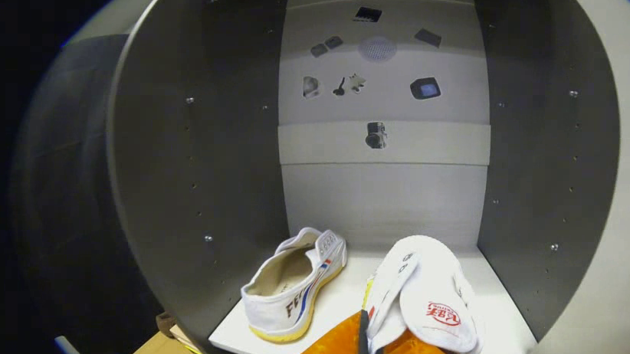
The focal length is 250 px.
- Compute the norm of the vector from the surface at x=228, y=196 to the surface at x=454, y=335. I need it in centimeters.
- About 27.6 cm
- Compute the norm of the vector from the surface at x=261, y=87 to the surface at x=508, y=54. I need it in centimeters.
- About 35.5 cm
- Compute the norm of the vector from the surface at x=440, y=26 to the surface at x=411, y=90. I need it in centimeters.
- About 16.3 cm
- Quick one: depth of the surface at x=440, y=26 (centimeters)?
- About 32.4 cm
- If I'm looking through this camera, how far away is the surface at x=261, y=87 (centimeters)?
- About 35.9 cm
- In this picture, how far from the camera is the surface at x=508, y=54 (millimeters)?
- About 222 mm
